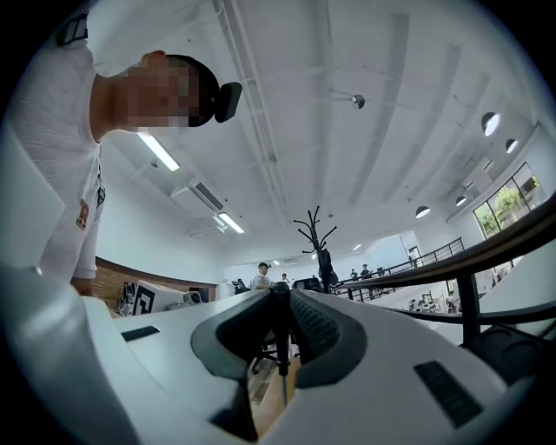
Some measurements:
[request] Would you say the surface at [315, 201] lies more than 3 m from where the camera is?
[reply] yep
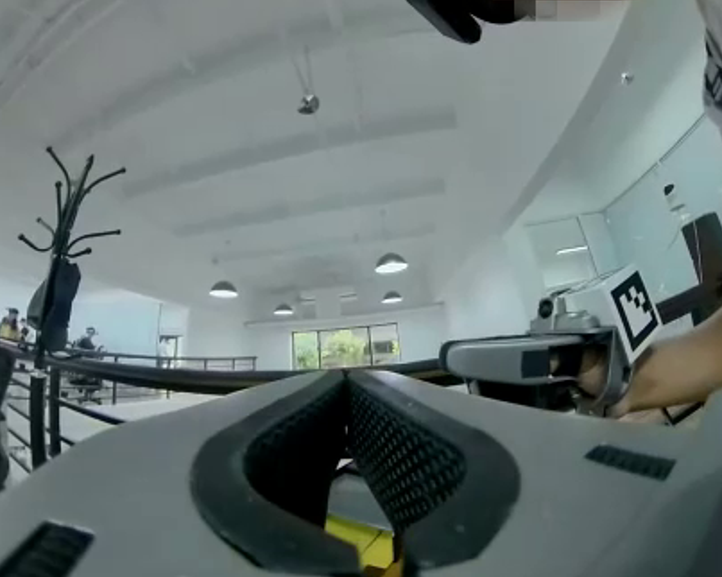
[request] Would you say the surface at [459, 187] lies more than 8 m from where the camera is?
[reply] nope
